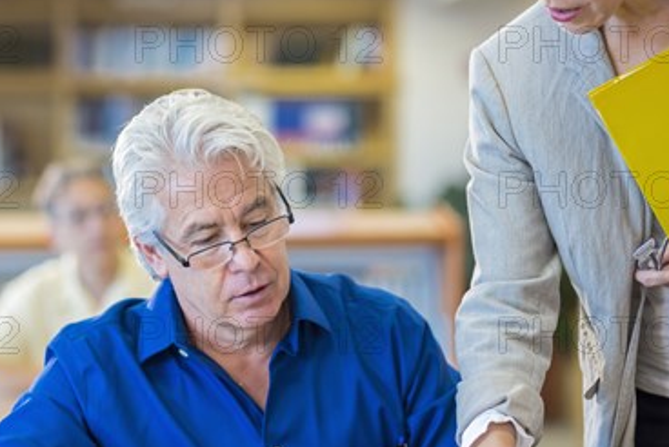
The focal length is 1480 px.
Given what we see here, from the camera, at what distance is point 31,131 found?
8661 mm

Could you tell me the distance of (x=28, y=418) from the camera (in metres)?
1.81

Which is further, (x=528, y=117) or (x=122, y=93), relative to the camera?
(x=122, y=93)

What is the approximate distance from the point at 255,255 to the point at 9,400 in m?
1.61

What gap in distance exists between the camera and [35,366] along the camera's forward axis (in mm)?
3615

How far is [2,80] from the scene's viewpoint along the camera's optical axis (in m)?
8.47

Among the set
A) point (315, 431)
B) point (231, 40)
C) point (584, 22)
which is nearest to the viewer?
point (584, 22)

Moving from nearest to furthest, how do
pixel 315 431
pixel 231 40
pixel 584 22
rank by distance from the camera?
1. pixel 584 22
2. pixel 315 431
3. pixel 231 40

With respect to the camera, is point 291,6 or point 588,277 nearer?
point 588,277

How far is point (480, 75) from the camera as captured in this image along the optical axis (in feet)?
5.61

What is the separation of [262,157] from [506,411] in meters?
0.49

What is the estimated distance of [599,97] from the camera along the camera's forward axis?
160 cm

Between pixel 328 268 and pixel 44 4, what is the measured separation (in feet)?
17.1

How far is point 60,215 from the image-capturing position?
12.5ft

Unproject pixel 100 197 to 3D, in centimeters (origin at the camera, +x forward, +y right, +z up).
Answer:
(382, -60, 7)

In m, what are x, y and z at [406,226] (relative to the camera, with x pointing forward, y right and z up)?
(3.89, 0.19, -0.01)

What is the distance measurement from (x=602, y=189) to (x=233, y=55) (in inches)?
275

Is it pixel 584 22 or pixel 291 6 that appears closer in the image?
pixel 584 22

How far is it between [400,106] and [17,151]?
7.37ft

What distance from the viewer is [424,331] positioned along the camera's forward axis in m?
1.96

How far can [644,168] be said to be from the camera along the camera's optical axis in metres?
1.63

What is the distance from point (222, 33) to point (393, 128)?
1.15m

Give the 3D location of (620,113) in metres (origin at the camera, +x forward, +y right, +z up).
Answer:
(1.62, 0.31, 0.12)
